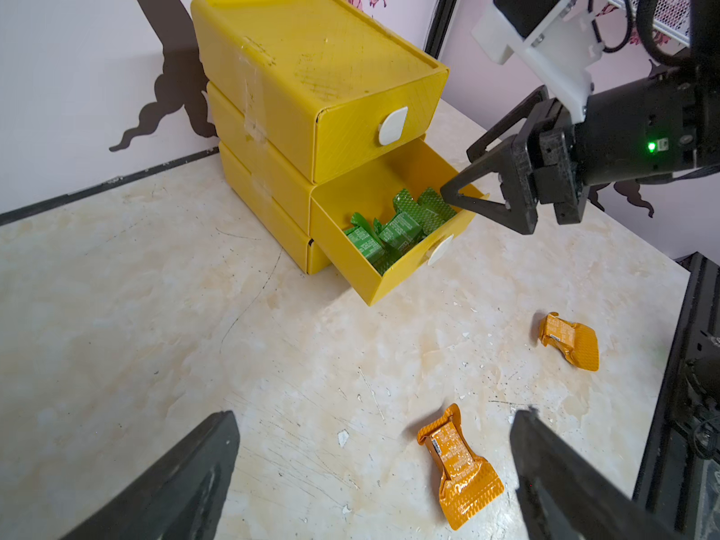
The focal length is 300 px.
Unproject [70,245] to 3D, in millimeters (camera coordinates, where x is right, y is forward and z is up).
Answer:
(-352, 375, 29)

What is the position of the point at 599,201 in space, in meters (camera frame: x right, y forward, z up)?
(0.563, 0.690, 0.150)

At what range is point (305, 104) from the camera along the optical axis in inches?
9.28

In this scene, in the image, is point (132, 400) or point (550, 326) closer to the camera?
point (132, 400)

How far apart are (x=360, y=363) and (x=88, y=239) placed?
0.366 m

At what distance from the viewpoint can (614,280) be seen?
513 mm

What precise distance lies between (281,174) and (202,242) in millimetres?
174

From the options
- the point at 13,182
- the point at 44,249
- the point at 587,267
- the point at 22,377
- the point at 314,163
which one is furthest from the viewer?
the point at 587,267

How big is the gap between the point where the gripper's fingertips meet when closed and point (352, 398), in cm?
25.6

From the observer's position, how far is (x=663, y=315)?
0.490 m

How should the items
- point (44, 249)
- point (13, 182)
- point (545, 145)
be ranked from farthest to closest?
point (13, 182) > point (44, 249) > point (545, 145)

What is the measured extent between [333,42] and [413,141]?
14.8 cm

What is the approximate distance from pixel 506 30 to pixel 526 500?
0.745ft

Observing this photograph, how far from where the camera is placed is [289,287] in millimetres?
397

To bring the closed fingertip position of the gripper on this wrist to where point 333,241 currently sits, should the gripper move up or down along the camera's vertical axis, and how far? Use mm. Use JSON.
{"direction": "up", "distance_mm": 74}

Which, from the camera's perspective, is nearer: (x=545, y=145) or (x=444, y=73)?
(x=545, y=145)

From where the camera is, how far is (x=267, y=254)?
16.43 inches

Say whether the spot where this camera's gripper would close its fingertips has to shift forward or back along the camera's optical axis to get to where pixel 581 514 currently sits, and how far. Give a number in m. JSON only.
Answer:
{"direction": "back", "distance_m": 0.031}

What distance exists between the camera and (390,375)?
1.177 feet

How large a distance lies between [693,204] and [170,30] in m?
0.952

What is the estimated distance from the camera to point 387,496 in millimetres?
298

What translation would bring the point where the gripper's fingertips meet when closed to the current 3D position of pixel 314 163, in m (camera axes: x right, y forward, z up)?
(-0.042, 0.166, 0.135)

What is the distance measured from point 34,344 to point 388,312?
376 millimetres

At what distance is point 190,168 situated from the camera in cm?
47.5

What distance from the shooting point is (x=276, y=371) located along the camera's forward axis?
340 mm

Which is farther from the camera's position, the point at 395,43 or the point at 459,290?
the point at 459,290

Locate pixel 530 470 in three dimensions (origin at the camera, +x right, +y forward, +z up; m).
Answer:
(0.048, 0.085, -0.052)
